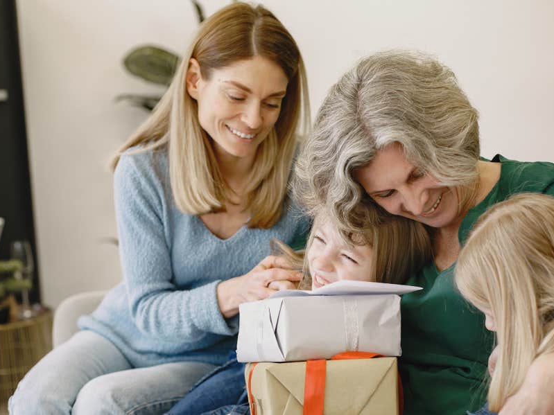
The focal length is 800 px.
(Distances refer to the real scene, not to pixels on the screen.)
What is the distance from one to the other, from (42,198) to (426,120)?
3.14 meters

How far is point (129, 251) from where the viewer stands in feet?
6.74

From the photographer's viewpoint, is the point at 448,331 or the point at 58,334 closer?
the point at 448,331

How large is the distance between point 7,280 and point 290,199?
6.15ft

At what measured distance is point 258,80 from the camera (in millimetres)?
1976

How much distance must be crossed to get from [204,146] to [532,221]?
100cm

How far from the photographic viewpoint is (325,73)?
163 inches

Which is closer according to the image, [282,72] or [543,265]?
[543,265]

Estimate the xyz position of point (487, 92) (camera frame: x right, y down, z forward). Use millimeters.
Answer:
(1013, -556, 3812)

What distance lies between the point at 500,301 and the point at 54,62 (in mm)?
3347

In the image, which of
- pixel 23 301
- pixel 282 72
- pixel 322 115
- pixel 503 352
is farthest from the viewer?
pixel 23 301

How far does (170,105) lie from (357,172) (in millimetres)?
779

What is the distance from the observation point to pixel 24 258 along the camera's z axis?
365cm

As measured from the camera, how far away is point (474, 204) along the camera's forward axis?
1619mm

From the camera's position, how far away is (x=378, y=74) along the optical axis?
151 centimetres

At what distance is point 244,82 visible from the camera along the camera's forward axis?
6.46 ft

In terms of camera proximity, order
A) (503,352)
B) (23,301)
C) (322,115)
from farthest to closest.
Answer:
(23,301)
(322,115)
(503,352)

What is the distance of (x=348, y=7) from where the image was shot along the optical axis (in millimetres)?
4071

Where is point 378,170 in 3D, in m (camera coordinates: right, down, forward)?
(0.19, -0.07, 1.51)

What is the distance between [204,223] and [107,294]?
47 cm

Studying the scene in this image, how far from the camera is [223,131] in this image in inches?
79.7

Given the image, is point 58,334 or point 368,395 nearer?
point 368,395

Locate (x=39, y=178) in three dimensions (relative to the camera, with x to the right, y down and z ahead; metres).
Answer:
(-1.22, -0.15, 4.22)
